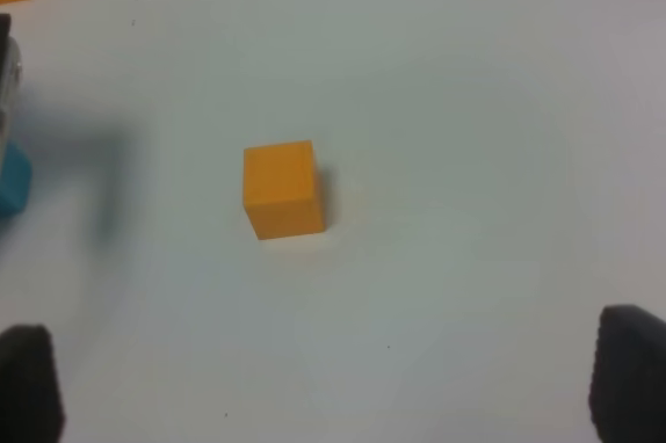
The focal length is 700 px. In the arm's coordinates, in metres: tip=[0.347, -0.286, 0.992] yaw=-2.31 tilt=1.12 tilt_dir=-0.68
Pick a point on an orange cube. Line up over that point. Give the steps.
Orange cube: at (284, 189)
Where the gripper would land: below the picture
Offset right in the picture ≈ -0.017 m
Offset up in the picture ≈ 0.155 m
Picture right, in the arm's axes = (cos(yaw), sin(yaw)) = (cos(-2.31), sin(-2.31)) = (-0.674, -0.739)
Picture up, in the arm's axes = (-sin(yaw), cos(yaw)) = (0.739, -0.674)
Move = offset right * picture right + offset up * picture up = -0.017 * (-0.674, -0.739) + 0.155 * (0.739, -0.674) = (0.126, -0.092) m
New position = tip + move = (0.347, -0.286) + (0.126, -0.092) = (0.473, -0.378) m
Length of the move = sqrt(0.126^2 + (-0.092)^2) = 0.156 m
Lined up to begin with (within 0.02 m)? 0.156 >= 0.02, so no
